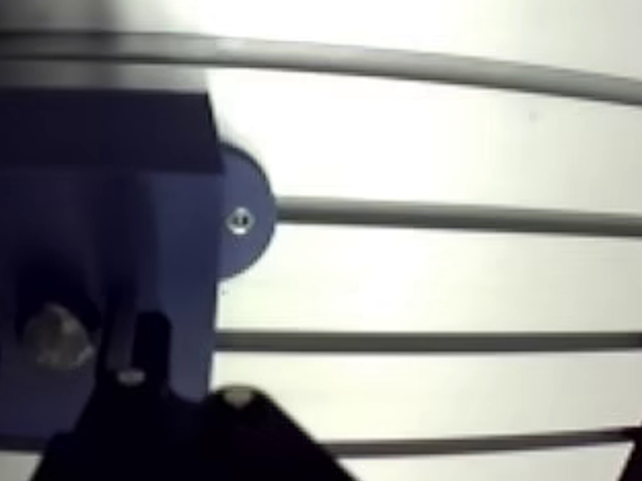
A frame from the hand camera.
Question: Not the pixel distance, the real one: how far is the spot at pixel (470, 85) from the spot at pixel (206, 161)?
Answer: Roughly 10.6 centimeters.

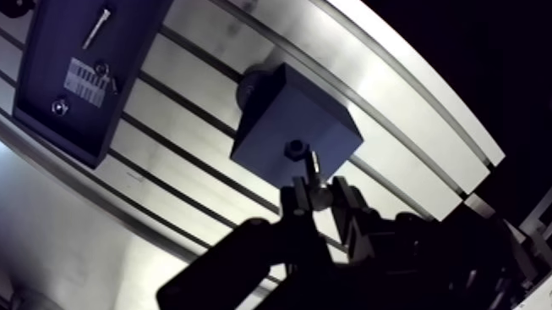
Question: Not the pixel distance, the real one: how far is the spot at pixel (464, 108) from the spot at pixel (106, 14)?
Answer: Roughly 36.0 centimeters.

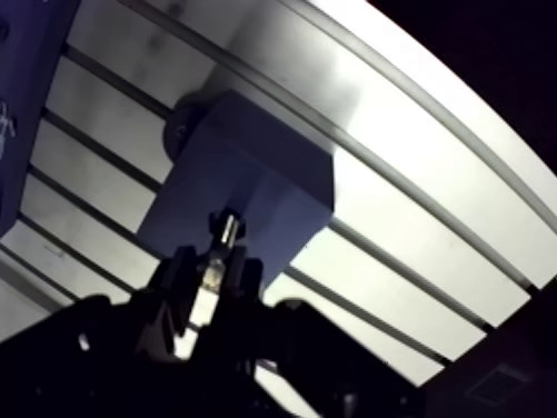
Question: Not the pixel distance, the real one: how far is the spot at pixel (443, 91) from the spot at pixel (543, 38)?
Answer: Roughly 96.7 centimeters.

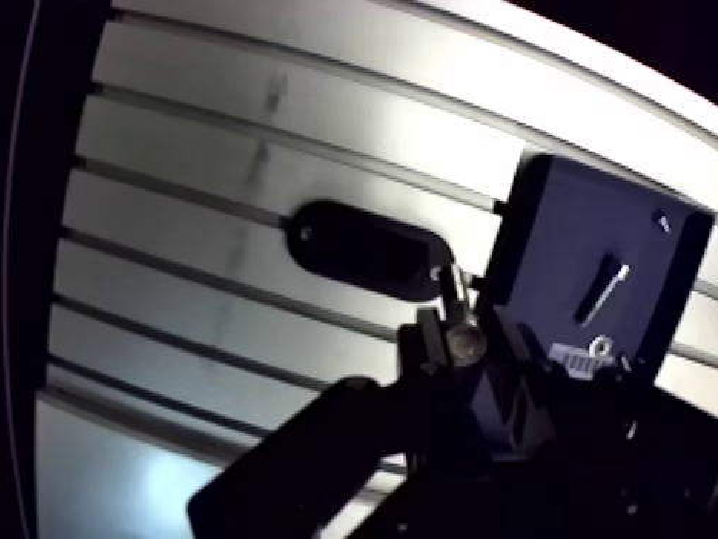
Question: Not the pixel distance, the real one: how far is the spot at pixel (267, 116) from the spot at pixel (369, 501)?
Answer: Roughly 27.4 centimeters.

